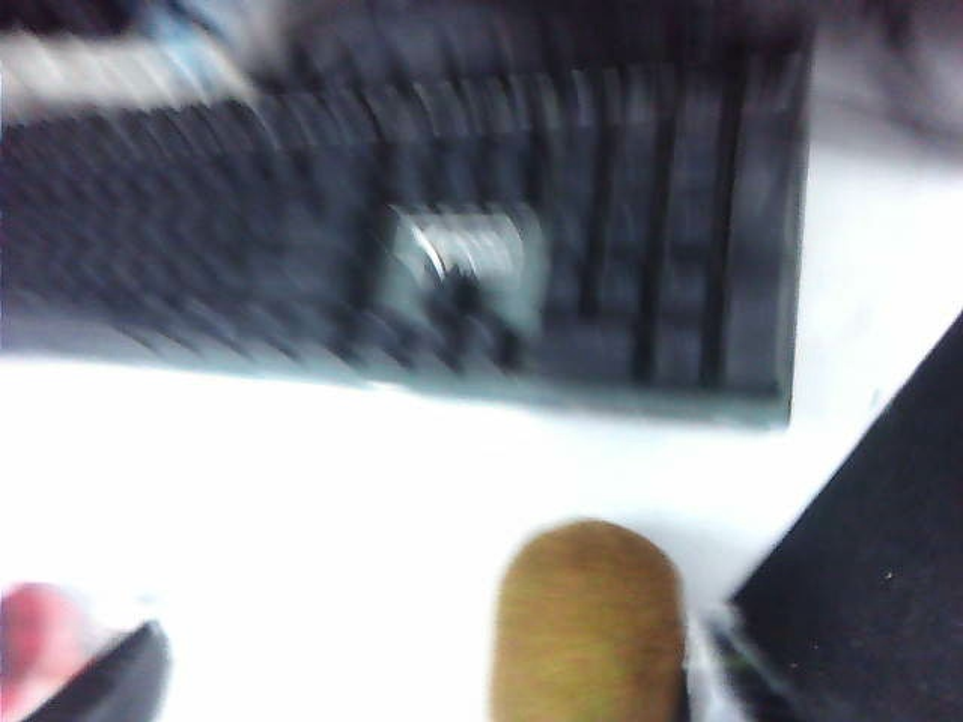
**What lateral correction lines the TCP up with the kiwi @ (587, 620)?**
Right 1.3 inches

**gripper pushed 4 inches where it points... still short of the kiwi @ (587, 620)?**
Nope

